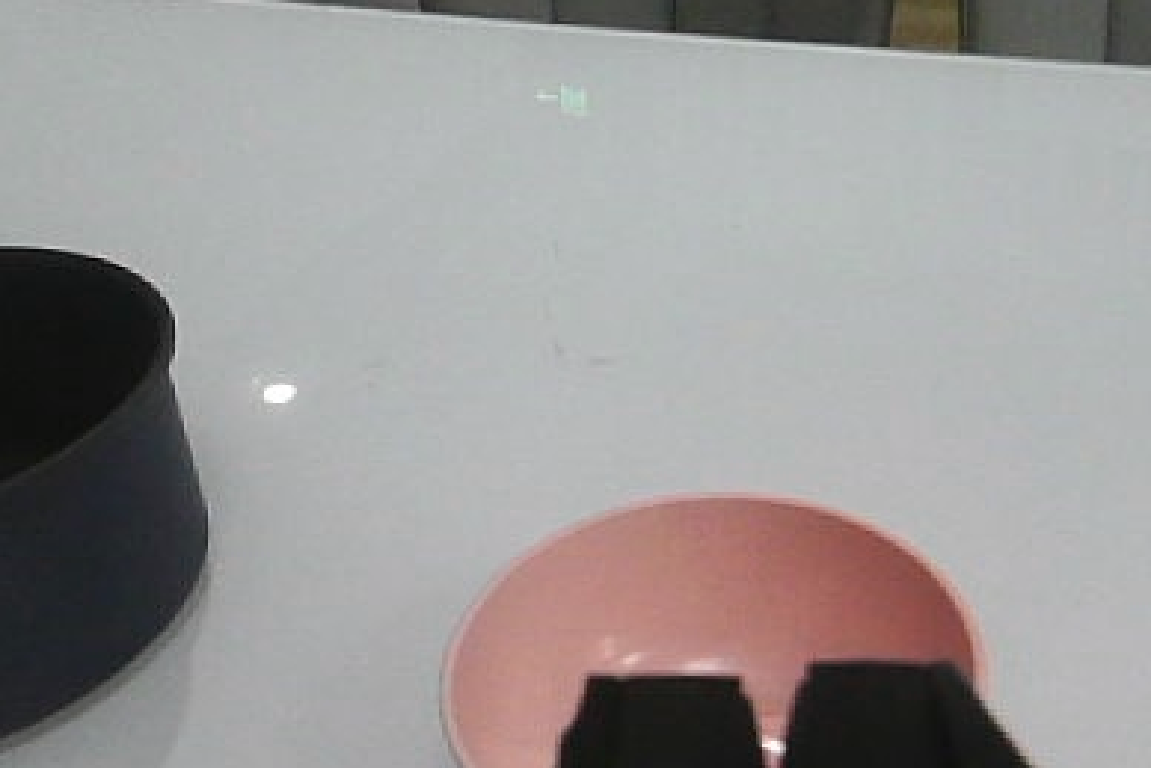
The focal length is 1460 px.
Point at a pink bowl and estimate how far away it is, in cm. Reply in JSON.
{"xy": [725, 585], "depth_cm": 42.1}
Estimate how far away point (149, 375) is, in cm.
42.5
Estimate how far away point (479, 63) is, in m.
0.902
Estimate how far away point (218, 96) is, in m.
0.863
